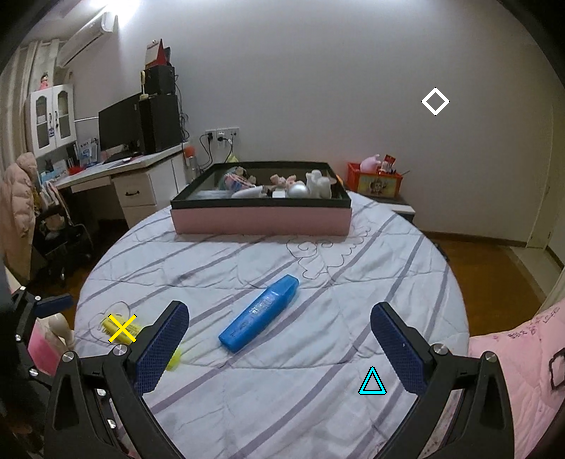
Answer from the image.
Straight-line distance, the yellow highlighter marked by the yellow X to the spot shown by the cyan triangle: 235 millimetres.
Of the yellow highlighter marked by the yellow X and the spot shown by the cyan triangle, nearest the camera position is the spot shown by the cyan triangle.
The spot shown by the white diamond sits 982 millimetres from the camera.
